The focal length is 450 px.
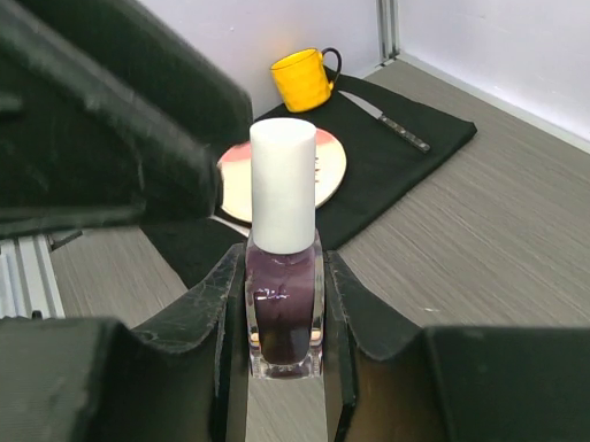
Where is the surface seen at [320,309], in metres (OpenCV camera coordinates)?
(0.007, 0.023, 0.117)

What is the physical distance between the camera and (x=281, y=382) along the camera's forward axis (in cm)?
48.6

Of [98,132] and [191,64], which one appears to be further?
[191,64]

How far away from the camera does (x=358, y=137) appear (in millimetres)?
705

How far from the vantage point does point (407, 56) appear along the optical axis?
851 millimetres

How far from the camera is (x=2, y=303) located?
64.4cm

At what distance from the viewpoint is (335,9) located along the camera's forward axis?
79.2 cm

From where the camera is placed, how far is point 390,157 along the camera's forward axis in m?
0.66

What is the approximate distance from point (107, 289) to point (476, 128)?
585mm

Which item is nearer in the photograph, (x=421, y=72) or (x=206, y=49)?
(x=206, y=49)

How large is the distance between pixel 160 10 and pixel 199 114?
61.3cm

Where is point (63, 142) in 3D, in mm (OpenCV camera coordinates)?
(-41, -14, 78)

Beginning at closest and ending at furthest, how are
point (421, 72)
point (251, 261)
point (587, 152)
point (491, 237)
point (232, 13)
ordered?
point (251, 261)
point (491, 237)
point (587, 152)
point (232, 13)
point (421, 72)

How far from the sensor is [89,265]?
661 mm

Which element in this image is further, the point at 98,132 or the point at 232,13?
the point at 232,13

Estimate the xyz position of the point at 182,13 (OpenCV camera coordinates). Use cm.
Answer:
(-16.9, -31.1, 66.2)

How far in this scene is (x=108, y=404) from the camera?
0.132ft

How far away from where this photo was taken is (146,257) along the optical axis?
25.44 inches

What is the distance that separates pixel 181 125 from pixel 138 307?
519 mm

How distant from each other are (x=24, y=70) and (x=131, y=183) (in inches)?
0.97

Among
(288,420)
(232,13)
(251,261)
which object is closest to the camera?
(251,261)

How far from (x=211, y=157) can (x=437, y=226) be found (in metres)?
0.53

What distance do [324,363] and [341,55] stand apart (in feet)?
2.42
